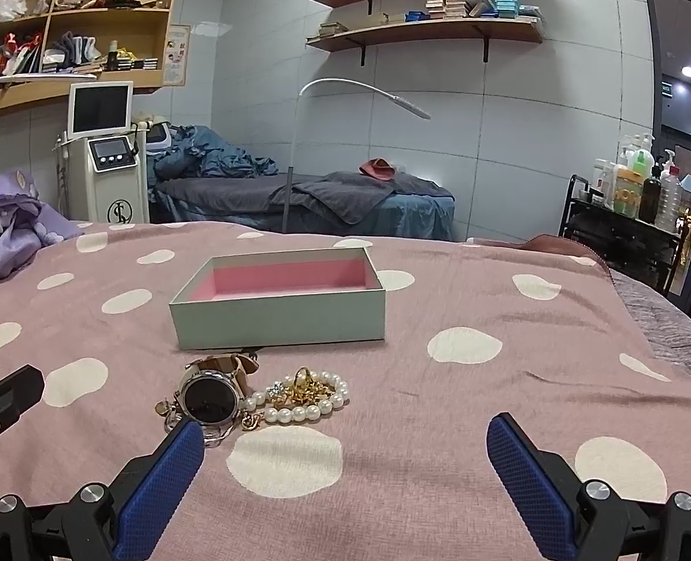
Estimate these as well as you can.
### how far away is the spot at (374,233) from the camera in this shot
1085 millimeters

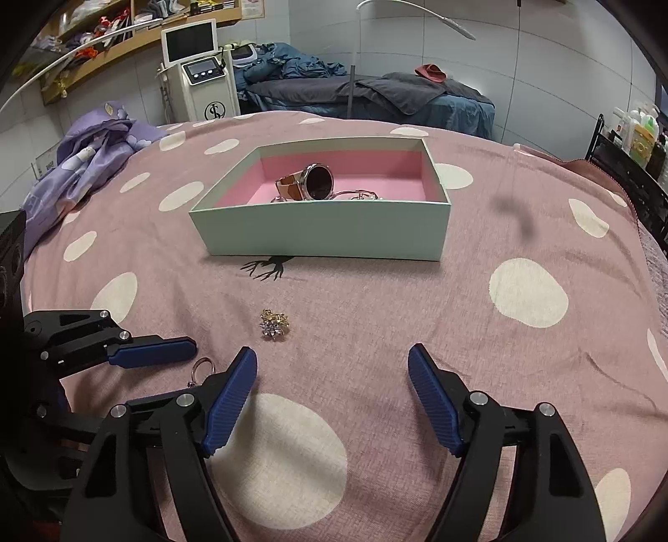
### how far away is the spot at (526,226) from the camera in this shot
189 millimeters

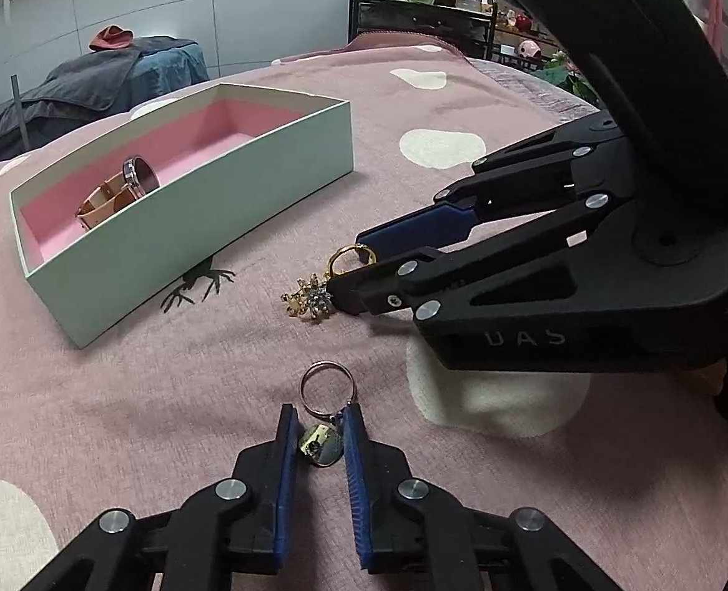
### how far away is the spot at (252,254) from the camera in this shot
185 millimeters

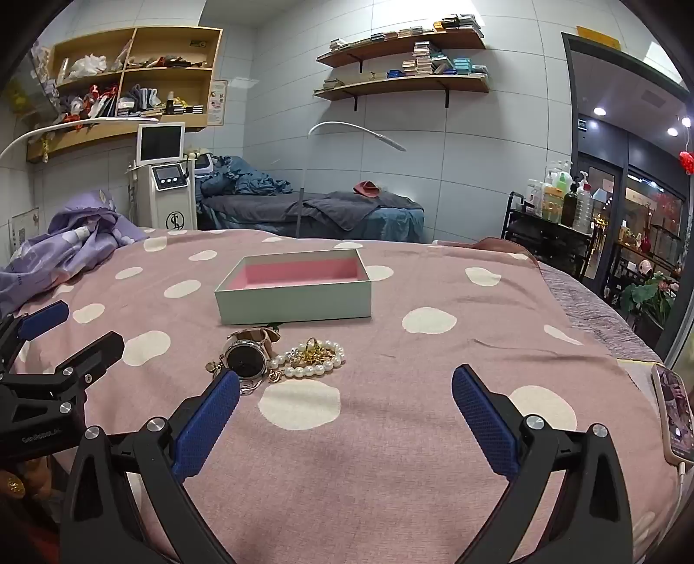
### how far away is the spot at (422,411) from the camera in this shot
180 millimeters

